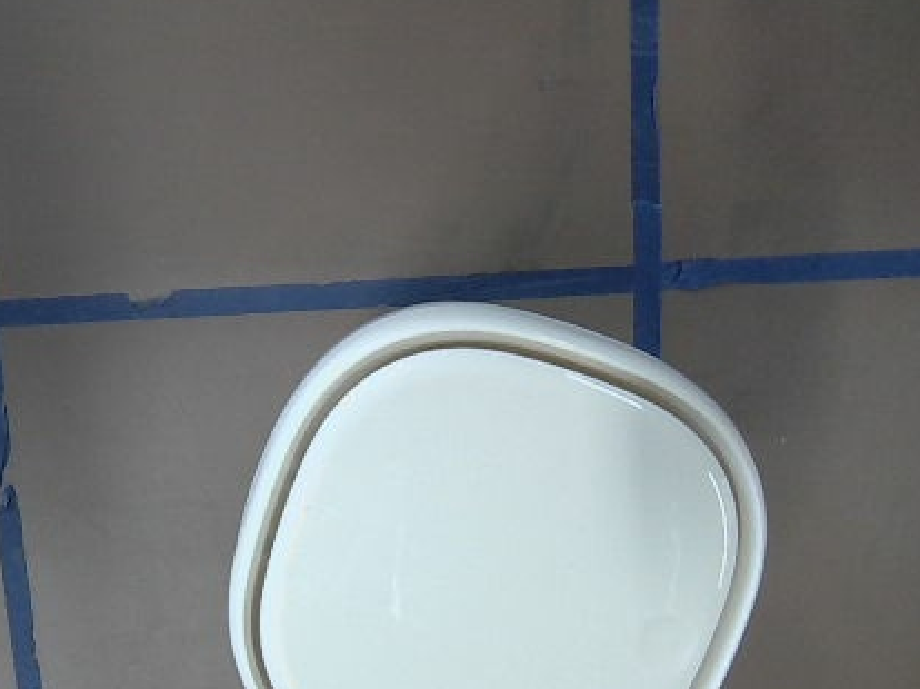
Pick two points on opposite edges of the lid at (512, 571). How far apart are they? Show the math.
Real size ≈ 12.9 cm
Opposite edges: (255, 486), (735, 646)
Size in the image = √((735 - 255)² + (646 - 486)²) = 506 px
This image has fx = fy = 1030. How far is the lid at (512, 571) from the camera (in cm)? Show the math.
Depth = focal length · real size / size in the image = 1030 · 12.9 / 506 = 26.3 cm
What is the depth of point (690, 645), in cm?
26.2
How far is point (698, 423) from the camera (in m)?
0.25
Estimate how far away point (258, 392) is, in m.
0.38
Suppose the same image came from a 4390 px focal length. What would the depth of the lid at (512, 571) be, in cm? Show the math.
Depth = focal length · real size / size in the image = 4390 · 12.9 / 506 = 111.9 cm
